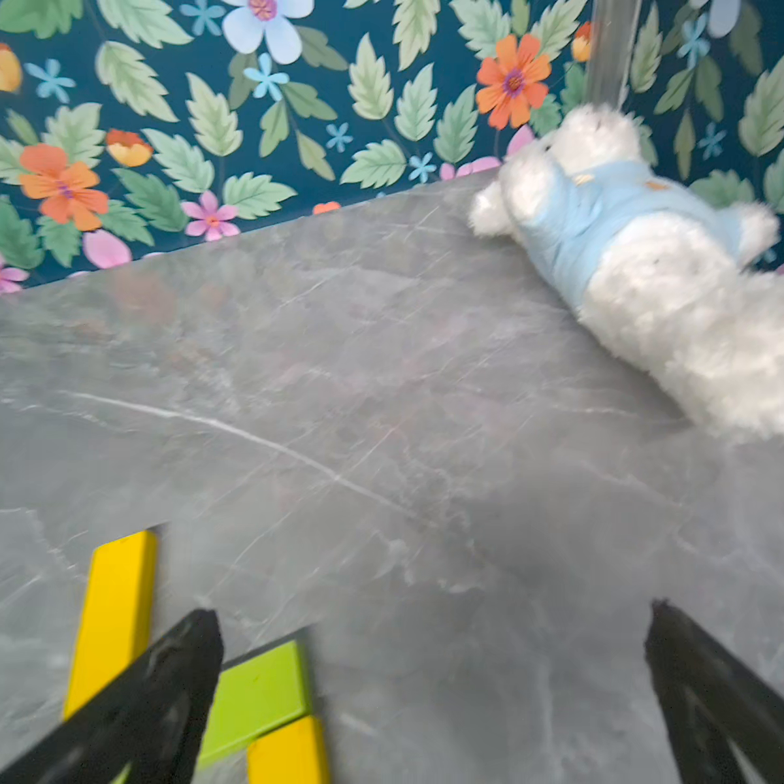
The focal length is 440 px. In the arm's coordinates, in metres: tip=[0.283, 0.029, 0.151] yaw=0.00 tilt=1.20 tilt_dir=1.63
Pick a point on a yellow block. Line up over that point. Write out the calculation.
Yellow block: pixel (112, 641)
Going straight down, the gripper lands at: (468, 725)
Offset right in the image ≈ -0.182 m
Offset up in the image ≈ 0.032 m
Image right, in the arm's axes = (cos(yaw), sin(yaw)) = (cos(0.00), sin(0.00)) = (1.000, 0.000)
Image up, in the arm's axes = (-sin(yaw), cos(yaw)) = (0.000, 1.000)
Move = offset right × image right + offset up × image up = -0.182 × (1.000, 0.000) + 0.032 × (0.000, 1.000) = (-0.182, 0.032) m
New position = tip + move = (0.283, 0.029) + (-0.182, 0.032) = (0.101, 0.061) m
Distance to move = √((-0.182)² + 0.032²) = 0.185 m
Lined up to begin with (within 0.02 m)? 0.185 ≥ 0.02, so no
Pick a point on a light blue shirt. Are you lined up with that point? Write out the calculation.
Light blue shirt: pixel (617, 191)
Going straight down, the gripper lands at: (468, 725)
Offset right in the image ≈ 0.107 m
Offset up in the image ≈ 0.220 m
Image right, in the arm's axes = (cos(yaw), sin(yaw)) = (cos(0.00), sin(0.00)) = (1.000, 0.000)
Image up, in the arm's axes = (-sin(yaw), cos(yaw)) = (0.000, 1.000)
Move = offset right × image right + offset up × image up = 0.107 × (1.000, 0.000) + 0.220 × (0.000, 1.000) = (0.107, 0.220) m
New position = tip + move = (0.283, 0.029) + (0.107, 0.220) = (0.390, 0.249) m
Distance to move = √(0.107² + 0.220²) = 0.245 m
Lined up (within 0.02 m)? 0.245 ≥ 0.02, so no
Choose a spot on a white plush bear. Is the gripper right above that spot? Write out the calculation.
White plush bear: pixel (761, 347)
Going straight down, the gripper lands at: (468, 725)
Offset right in the image ≈ 0.136 m
Offset up in the image ≈ 0.109 m
Image right, in the arm's axes = (cos(yaw), sin(yaw)) = (cos(0.00), sin(0.00)) = (1.000, 0.000)
Image up, in the arm's axes = (-sin(yaw), cos(yaw)) = (0.000, 1.000)
Move = offset right × image right + offset up × image up = 0.136 × (1.000, 0.000) + 0.109 × (0.000, 1.000) = (0.136, 0.109) m
New position = tip + move = (0.283, 0.029) + (0.136, 0.109) = (0.419, 0.138) m
Distance to move = √(0.136² + 0.109²) = 0.174 m
Lined up (within 0.02 m)? 0.174 ≥ 0.02, so no
